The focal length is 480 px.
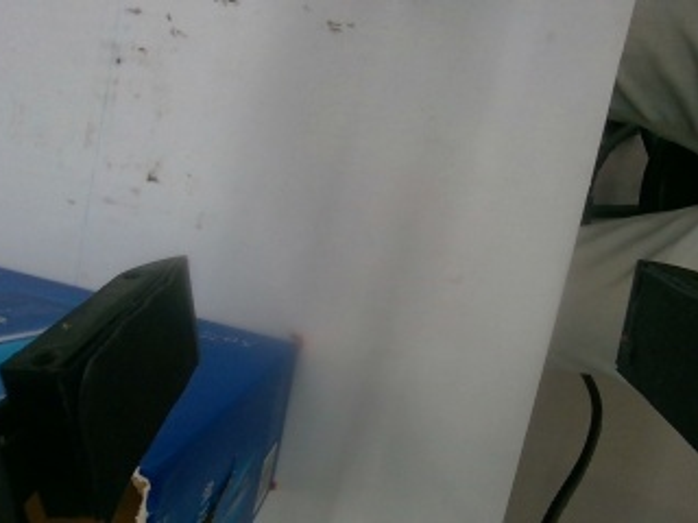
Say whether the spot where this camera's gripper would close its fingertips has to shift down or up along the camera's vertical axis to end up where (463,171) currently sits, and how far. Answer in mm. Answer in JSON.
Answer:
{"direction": "up", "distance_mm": 60}

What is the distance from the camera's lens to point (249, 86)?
285mm

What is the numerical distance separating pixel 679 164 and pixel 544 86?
31.4cm

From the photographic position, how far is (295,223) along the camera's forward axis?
0.286 metres

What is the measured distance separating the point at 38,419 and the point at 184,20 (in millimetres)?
288

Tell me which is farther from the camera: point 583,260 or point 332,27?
point 583,260

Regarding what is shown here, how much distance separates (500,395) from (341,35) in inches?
9.07

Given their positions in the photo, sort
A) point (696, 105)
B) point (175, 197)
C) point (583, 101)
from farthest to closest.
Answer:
point (696, 105), point (175, 197), point (583, 101)

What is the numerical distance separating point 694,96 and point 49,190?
19.89 inches

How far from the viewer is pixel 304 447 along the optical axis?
0.293 metres

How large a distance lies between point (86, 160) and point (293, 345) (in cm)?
17.7

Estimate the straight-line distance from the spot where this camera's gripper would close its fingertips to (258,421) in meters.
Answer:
0.151

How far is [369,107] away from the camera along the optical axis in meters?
0.276

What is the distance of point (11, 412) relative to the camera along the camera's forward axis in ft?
0.201

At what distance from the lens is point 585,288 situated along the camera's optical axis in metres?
0.391

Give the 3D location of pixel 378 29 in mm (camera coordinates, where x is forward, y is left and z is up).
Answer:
(273, -17, 135)

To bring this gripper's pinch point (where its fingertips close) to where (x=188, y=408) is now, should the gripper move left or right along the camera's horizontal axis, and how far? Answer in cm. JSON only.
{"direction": "left", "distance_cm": 7.3}

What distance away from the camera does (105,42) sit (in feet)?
0.972

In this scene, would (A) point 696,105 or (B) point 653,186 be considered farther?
(B) point 653,186

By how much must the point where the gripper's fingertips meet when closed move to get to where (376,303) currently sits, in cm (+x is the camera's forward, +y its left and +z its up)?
(16.9, -0.4, -1.8)

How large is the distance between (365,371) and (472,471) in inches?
3.44

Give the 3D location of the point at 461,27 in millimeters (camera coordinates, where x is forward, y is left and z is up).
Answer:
(267, -64, 134)

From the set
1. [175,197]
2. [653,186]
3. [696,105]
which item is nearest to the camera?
[175,197]

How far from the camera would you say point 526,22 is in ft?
0.860

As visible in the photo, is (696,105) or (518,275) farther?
(696,105)

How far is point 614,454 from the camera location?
2.877 feet

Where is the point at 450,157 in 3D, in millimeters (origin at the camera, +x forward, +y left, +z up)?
(272, -59, 60)
